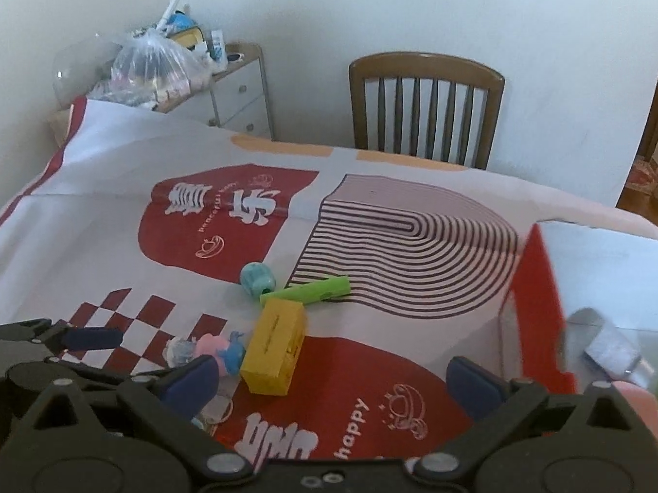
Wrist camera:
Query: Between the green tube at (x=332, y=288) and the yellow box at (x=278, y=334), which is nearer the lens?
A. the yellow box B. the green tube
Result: A
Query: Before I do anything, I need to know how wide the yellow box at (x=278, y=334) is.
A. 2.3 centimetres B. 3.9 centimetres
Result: B
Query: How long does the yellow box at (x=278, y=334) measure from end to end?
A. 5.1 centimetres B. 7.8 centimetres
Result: B
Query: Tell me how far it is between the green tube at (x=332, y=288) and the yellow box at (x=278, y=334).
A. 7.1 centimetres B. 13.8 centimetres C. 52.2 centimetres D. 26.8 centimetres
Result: A
